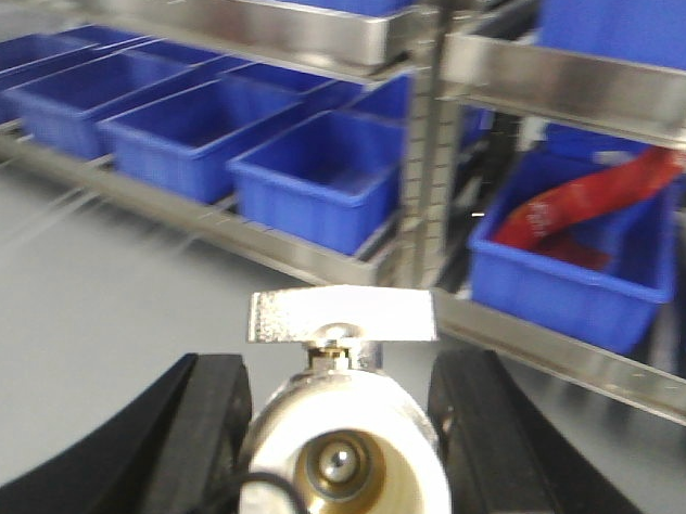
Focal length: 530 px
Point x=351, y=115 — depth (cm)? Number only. 153.8
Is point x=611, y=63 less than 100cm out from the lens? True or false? true
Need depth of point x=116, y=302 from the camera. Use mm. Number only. 1578
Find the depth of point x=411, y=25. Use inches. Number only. 36.1
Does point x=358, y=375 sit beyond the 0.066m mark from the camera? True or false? true
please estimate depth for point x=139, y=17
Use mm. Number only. 1091
